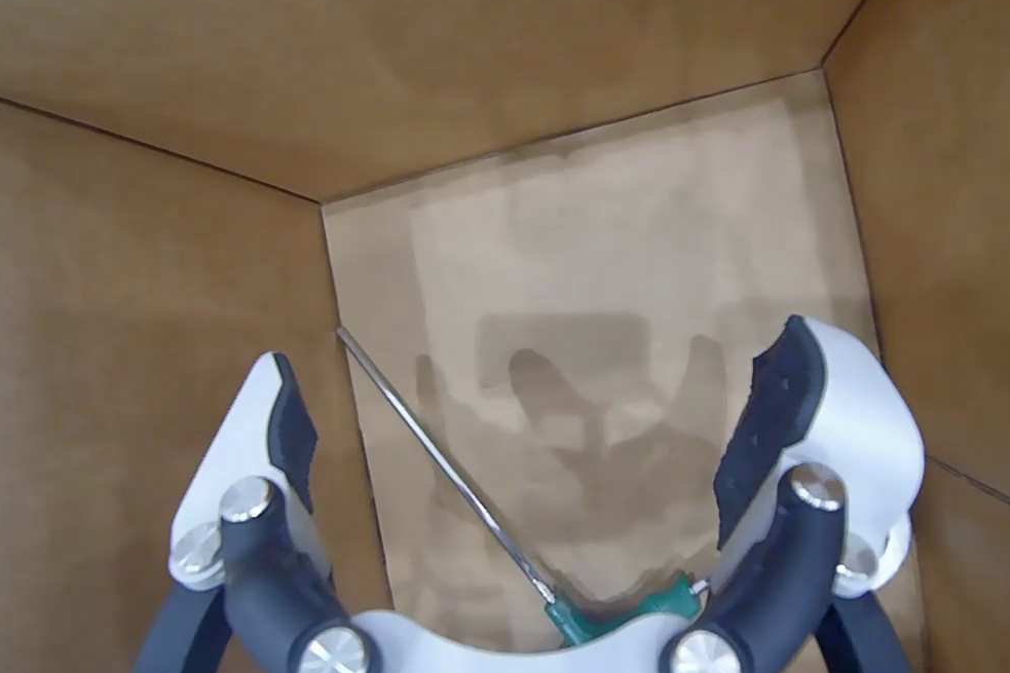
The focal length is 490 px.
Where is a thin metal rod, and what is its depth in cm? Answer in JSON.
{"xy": [352, 346], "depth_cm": 22.4}
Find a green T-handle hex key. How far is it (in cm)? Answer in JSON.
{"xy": [576, 629], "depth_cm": 19.5}
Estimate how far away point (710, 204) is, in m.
0.190
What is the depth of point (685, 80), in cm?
17.5
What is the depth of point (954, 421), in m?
0.136
